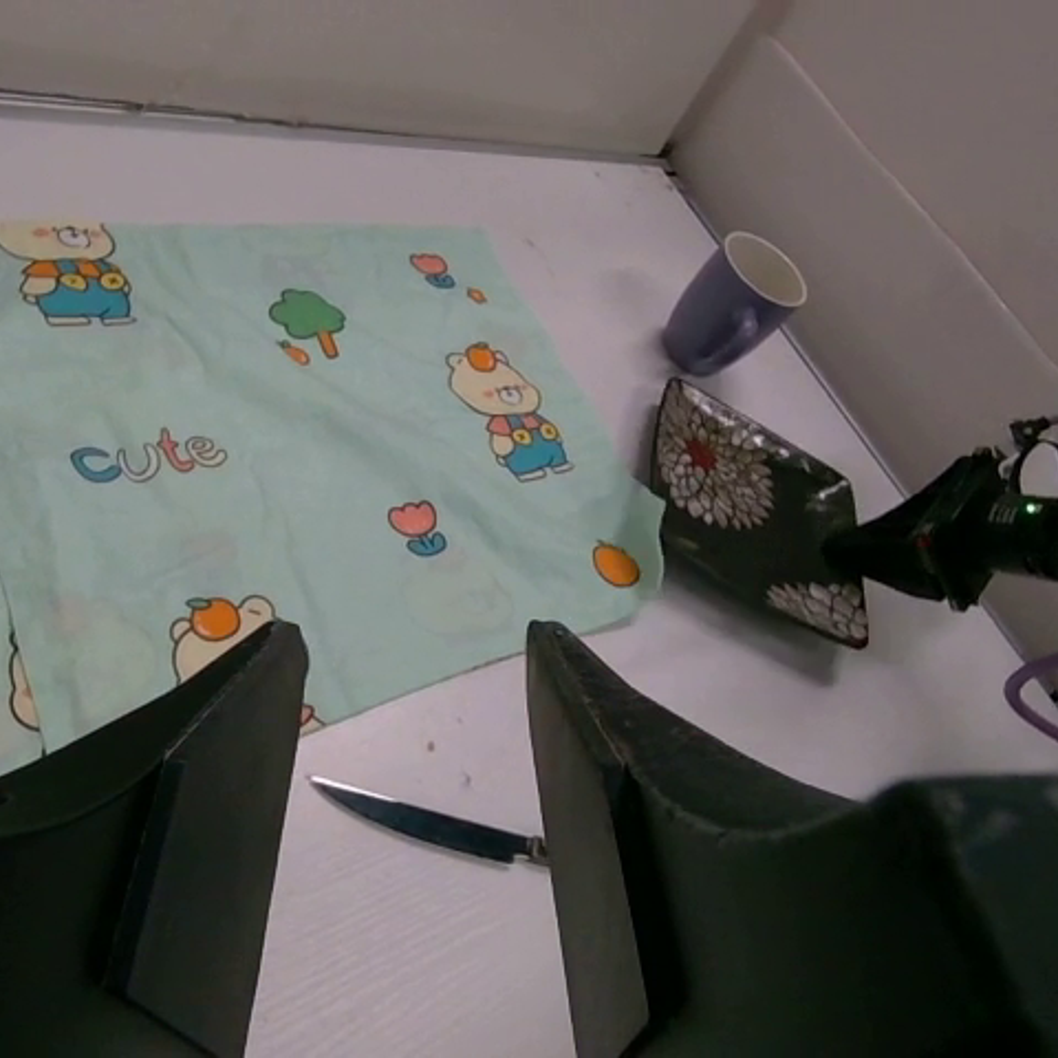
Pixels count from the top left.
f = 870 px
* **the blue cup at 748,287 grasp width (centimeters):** 7.5
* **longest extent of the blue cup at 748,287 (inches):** 4.7
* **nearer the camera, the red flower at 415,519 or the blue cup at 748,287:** red flower
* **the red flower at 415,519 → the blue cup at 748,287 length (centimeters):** 33.4
